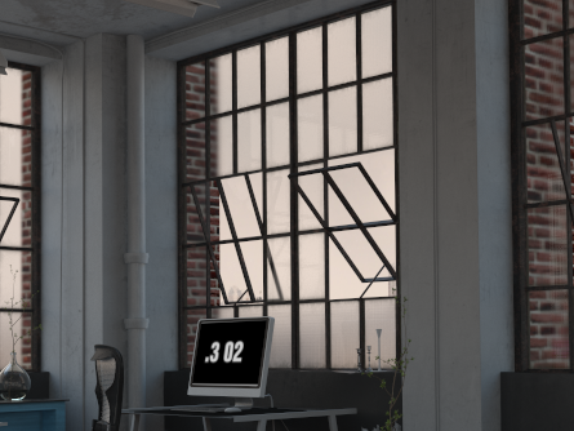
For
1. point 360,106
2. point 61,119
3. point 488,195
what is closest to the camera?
point 488,195

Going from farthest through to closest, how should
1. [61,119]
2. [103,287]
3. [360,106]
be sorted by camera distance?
[61,119] > [103,287] > [360,106]

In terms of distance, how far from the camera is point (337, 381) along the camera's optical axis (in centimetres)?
693

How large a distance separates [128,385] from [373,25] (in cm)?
299

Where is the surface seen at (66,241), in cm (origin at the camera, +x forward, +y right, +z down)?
(839, -158, 20)

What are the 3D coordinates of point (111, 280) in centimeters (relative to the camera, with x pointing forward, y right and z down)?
(805, -121, 46)

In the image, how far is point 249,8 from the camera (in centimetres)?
753

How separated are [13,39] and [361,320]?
3308 millimetres

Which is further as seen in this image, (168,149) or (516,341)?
(168,149)

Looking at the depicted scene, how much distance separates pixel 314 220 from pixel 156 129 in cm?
164

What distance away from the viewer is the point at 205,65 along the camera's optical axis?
838 centimetres

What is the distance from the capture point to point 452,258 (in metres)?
6.11

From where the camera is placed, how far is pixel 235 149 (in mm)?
8073

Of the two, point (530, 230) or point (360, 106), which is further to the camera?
point (360, 106)

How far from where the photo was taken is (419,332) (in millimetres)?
6241

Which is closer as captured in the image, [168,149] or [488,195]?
[488,195]

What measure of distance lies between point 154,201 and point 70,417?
1.65 meters

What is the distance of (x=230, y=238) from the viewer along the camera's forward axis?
8.05 meters

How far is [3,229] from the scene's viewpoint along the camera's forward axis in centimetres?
836

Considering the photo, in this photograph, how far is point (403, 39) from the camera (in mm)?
6505

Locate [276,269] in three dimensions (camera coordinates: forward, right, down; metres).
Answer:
(7.67, -0.07, 0.36)

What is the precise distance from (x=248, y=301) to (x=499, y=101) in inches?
105

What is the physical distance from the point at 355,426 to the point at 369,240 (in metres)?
1.17
